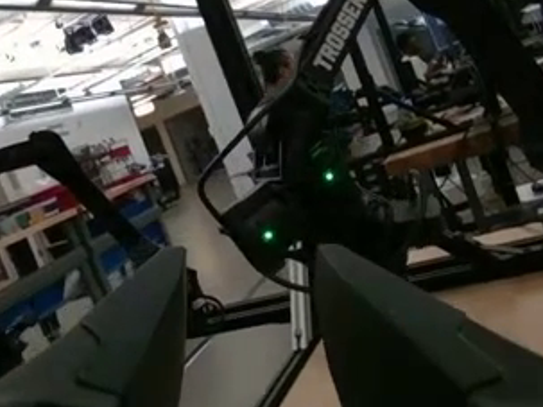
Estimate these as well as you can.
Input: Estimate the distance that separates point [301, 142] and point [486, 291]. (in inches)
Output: 12.8 in.
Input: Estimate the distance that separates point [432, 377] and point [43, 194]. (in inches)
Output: 161.1 in.
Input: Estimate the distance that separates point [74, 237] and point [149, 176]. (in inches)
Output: 60.7 in.
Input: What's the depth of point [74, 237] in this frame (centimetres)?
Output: 379.7 cm.
